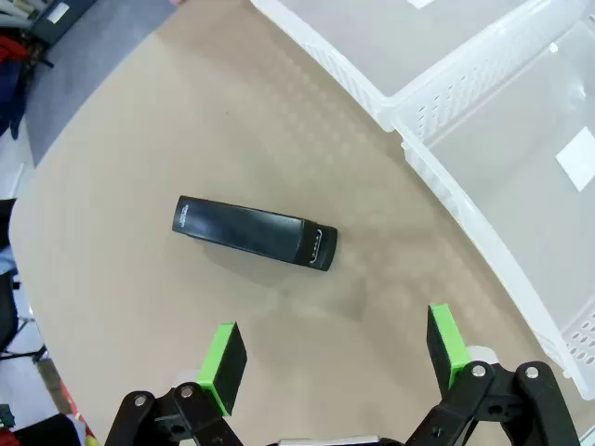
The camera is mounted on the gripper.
Q1. Find the true width of the small black stapler at <253, 233>. Report lengths in mm.
A1. 27 millimeters.

Q2. Please tell me the depth of the baskets at <446, 177> as seen from the camera. Report lengths in mm.
A2. 162 millimeters.

Q3. What's the range from the camera to the small black stapler at <253, 233> (mm)?
A3. 207 millimeters.

Q4. What length does the small black stapler at <253, 233> have (mm)?
A4. 120 millimeters.

